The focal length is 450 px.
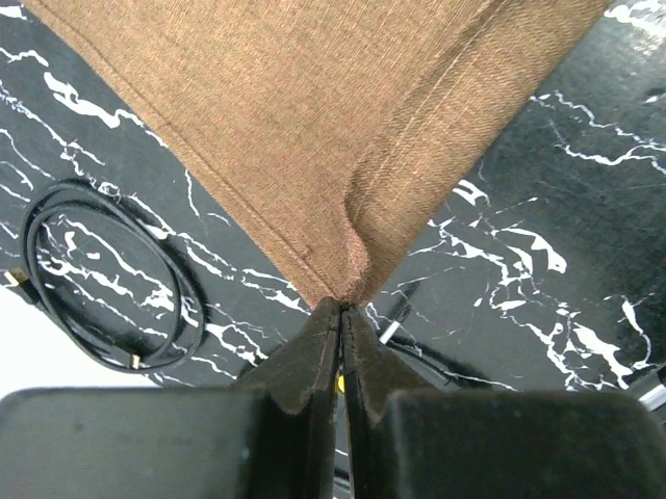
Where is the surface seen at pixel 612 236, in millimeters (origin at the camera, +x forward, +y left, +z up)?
(199, -127, 6)

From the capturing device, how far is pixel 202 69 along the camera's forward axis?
224mm

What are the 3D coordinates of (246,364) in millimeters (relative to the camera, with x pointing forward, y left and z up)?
(326, 62, -83)

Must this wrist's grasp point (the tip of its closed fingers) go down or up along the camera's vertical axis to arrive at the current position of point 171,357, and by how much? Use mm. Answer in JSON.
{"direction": "down", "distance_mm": 64}

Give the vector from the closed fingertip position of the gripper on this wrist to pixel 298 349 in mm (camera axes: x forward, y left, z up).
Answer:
(-52, 10, -3)

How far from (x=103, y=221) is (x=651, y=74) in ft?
1.03

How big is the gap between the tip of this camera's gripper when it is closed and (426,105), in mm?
89

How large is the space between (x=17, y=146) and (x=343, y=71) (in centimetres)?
23.6

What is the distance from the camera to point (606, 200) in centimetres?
19.3

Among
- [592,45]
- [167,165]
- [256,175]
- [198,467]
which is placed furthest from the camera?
[167,165]

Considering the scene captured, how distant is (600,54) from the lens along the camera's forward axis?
169mm

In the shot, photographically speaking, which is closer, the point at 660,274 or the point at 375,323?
the point at 660,274

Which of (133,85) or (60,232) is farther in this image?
(60,232)

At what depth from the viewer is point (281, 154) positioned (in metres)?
0.23

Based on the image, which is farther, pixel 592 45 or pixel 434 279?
pixel 434 279

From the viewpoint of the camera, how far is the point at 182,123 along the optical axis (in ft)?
0.79

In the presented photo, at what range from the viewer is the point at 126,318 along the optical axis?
13.71 inches

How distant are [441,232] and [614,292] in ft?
0.28

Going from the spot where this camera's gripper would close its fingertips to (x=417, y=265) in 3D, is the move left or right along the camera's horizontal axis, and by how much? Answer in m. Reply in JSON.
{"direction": "right", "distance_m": 0.043}

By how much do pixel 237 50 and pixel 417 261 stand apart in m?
0.14

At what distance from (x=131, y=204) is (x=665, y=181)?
288 millimetres

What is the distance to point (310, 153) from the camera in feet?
0.72

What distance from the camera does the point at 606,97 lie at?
0.575ft

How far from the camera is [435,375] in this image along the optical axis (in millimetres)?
268

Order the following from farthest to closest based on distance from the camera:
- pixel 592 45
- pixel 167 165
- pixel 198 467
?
pixel 167 165, pixel 592 45, pixel 198 467

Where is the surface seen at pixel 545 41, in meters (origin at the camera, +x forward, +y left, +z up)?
(0.166, -0.080, 0.078)

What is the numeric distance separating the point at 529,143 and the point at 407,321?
11.8 cm
